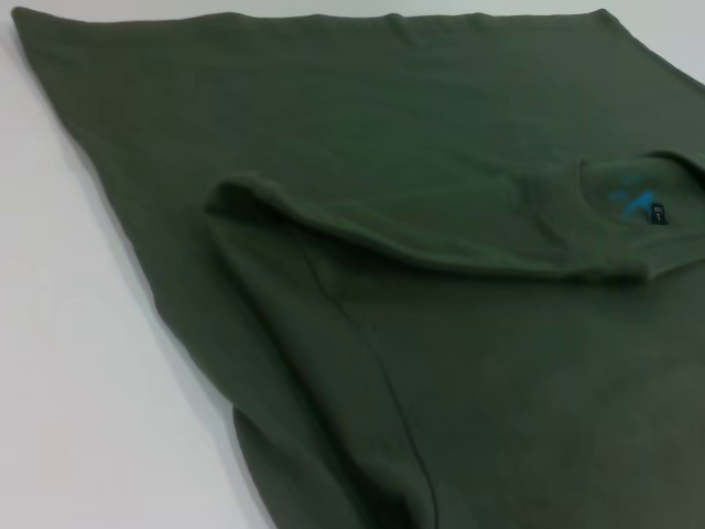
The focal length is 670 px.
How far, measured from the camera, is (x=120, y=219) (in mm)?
291

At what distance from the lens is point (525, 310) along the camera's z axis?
30.6cm

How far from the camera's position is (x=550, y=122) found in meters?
0.458

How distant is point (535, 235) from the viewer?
0.350 metres

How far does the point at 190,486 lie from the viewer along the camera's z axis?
0.211 m

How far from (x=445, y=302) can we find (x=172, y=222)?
126 mm

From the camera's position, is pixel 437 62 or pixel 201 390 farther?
pixel 437 62

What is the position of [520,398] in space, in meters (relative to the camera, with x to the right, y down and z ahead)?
(0.069, 0.051, 0.266)

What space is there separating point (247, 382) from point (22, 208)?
12.6 centimetres

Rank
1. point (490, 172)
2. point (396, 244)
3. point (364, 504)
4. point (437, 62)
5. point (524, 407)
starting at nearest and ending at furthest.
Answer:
point (364, 504)
point (524, 407)
point (396, 244)
point (490, 172)
point (437, 62)

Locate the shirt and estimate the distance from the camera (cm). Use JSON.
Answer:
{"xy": [441, 165], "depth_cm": 38.4}

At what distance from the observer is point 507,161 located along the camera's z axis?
1.333 feet

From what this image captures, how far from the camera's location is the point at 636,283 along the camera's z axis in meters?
0.342

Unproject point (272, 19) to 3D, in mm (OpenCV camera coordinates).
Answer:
(-51, -175, 474)

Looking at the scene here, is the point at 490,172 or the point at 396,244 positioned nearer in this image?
the point at 396,244

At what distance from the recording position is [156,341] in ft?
0.817

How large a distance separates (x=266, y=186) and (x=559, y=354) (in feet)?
0.486

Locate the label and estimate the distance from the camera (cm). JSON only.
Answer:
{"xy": [638, 204], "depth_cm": 39.9}

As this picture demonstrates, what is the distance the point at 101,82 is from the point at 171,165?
0.260 ft
